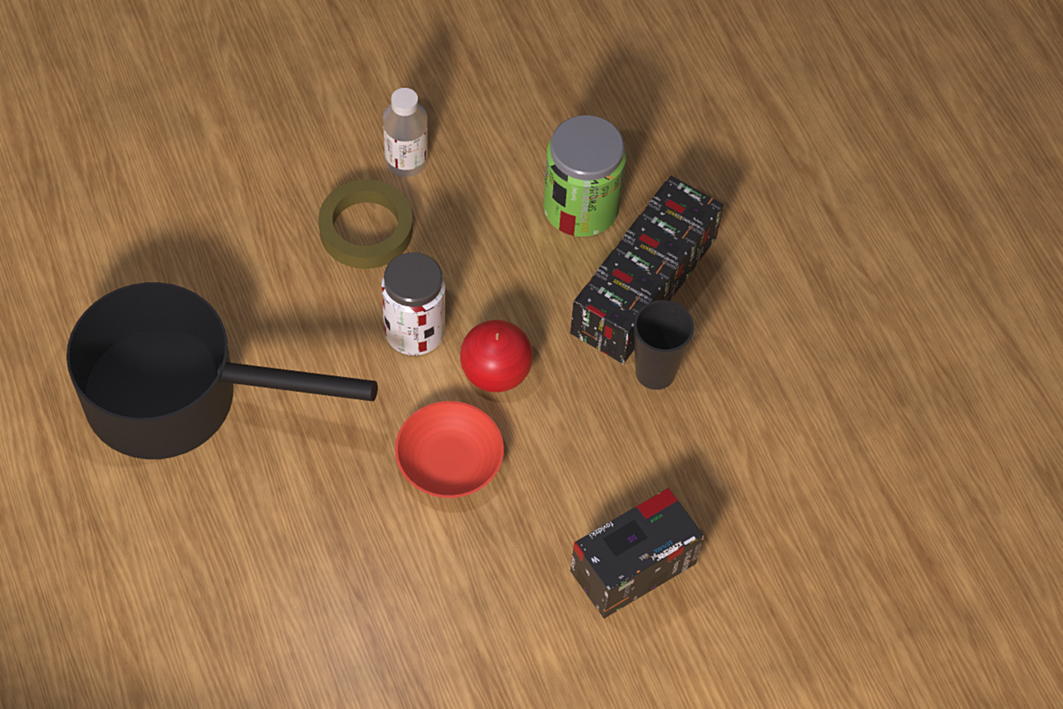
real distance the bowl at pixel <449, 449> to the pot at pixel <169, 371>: 0.32 metres.
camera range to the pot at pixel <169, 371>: 2.23 metres.
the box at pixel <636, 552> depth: 2.06 metres.
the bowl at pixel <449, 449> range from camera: 2.19 metres.
